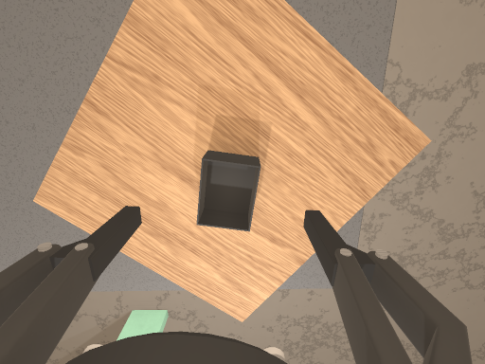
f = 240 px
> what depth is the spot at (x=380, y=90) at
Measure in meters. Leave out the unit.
0.307
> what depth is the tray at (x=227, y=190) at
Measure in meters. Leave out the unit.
0.353
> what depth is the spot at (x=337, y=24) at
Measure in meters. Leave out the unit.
0.283
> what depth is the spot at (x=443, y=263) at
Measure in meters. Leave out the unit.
1.448
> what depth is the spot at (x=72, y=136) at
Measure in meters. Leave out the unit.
0.332
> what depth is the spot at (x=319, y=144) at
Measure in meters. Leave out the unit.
0.332
